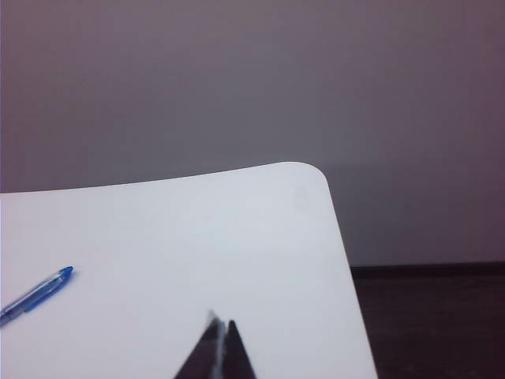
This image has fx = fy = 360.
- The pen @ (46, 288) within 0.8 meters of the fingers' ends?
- Yep
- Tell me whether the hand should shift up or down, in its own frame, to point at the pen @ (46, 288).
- Down
